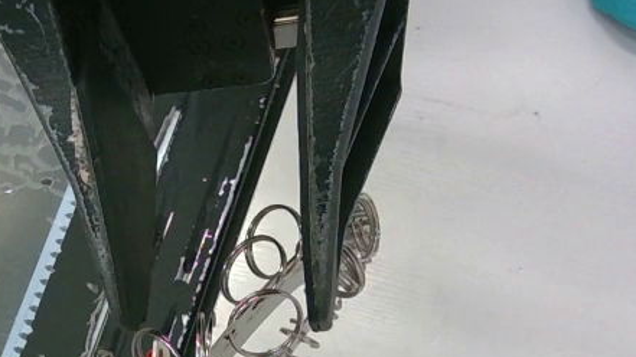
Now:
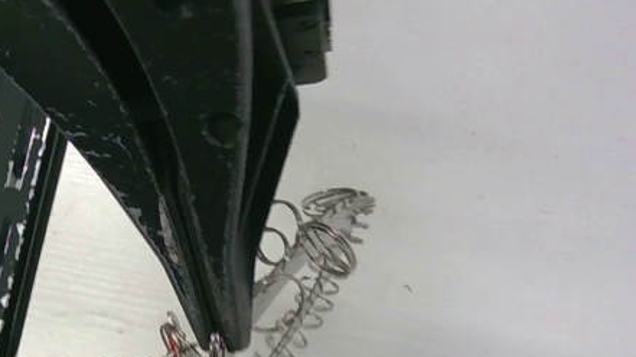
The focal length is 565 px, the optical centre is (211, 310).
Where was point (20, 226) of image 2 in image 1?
[185, 317]
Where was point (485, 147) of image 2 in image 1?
out of view
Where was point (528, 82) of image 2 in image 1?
out of view
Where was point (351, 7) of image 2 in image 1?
[519, 136]
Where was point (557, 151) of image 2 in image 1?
out of view
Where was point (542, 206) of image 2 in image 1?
out of view
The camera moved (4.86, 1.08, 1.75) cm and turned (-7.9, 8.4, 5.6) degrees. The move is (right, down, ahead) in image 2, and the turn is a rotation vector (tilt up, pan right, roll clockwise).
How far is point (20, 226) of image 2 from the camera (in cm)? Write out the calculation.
In image 1: (185, 317)
Lens distortion: small
Without the rotation = (185, 317) rotated by (7.9, -8.4, -5.6) degrees = (97, 245)
Shift in x = 97 − 20 = 77 px
Pixels from centre = 97 − 211 = -114 px
Depth = (focal length × move right − pixels from centre × move ahead) ÷ shift = (565 × 4.86 − (-114) × 1.75) ÷ 77 = (2745.9 − (-199.5)) ÷ 77 = 2945.4 ÷ 77 = 38.3 cm
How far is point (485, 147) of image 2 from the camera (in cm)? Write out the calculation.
In image 1: out of view, so can't triangulate
Estimated depth ≈ 37.9 cm
